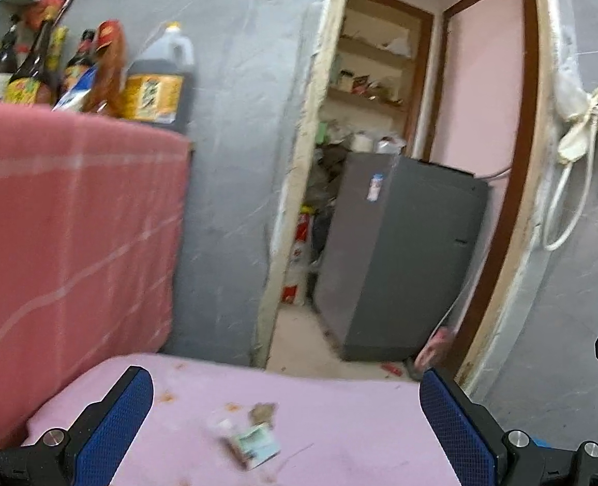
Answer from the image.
1. Which of the surface at x=206, y=279 and the surface at x=192, y=104 is the camera farther from?
1: the surface at x=192, y=104
2: the surface at x=206, y=279
2
2. Check whether the distance from the camera to the surface at x=485, y=195 is below 60 centimetres.
1: No
2: Yes
1
3. Distance from camera to the surface at x=237, y=350: does it exceed 41 centimetres?
1: Yes
2: No
1
4. Could you estimate how far the surface at x=54, y=332 is from the camera?
1: 34.7 centimetres
2: 20.6 centimetres
2
5. Between the surface at x=402, y=423 and the surface at x=503, y=326, which is further from where the shot was taken?
1: the surface at x=503, y=326
2: the surface at x=402, y=423
1
